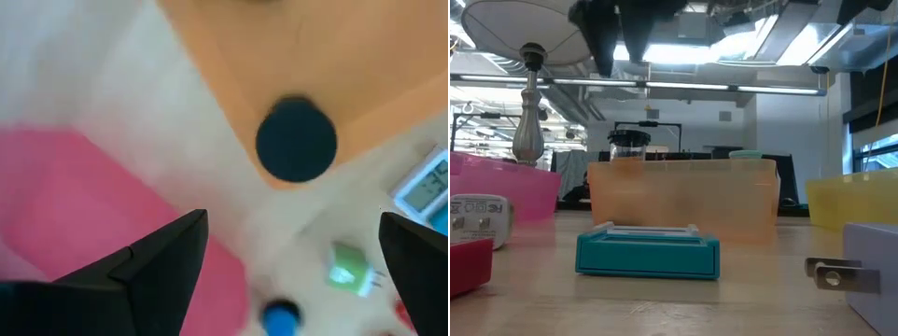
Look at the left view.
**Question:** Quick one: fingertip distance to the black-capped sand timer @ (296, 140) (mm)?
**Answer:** Something like 71 mm.

